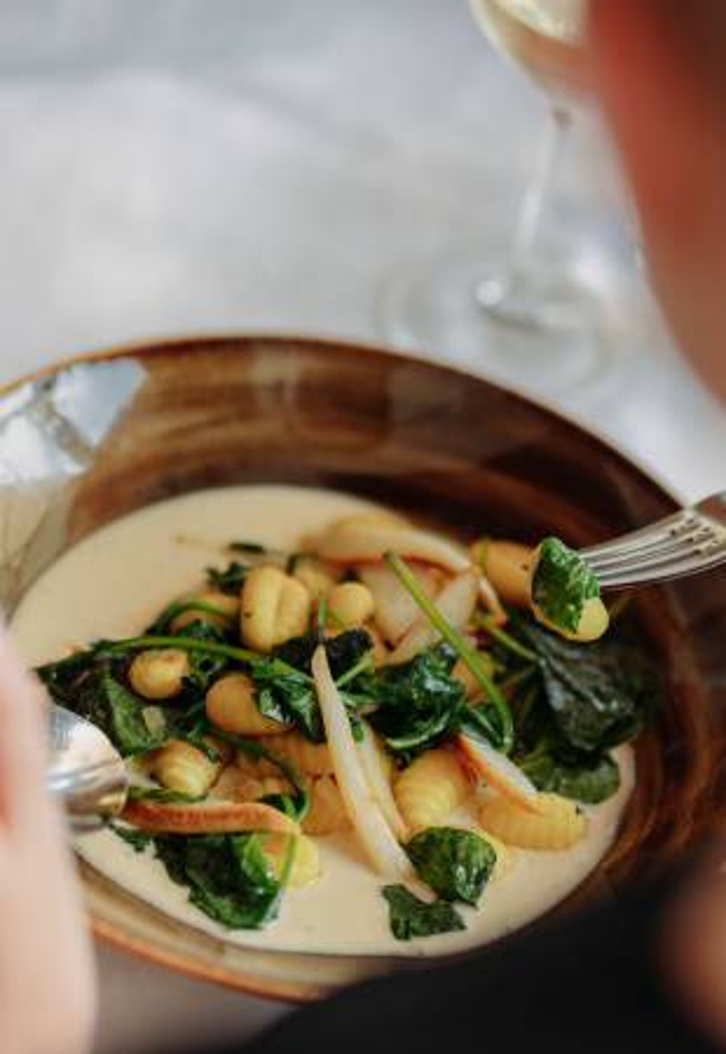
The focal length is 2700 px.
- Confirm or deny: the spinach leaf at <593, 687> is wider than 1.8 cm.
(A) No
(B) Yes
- B
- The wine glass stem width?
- 0.9 cm
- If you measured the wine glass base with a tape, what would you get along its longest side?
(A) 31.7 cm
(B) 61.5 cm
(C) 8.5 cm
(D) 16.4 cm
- C
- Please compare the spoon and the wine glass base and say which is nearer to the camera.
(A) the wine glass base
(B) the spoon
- B
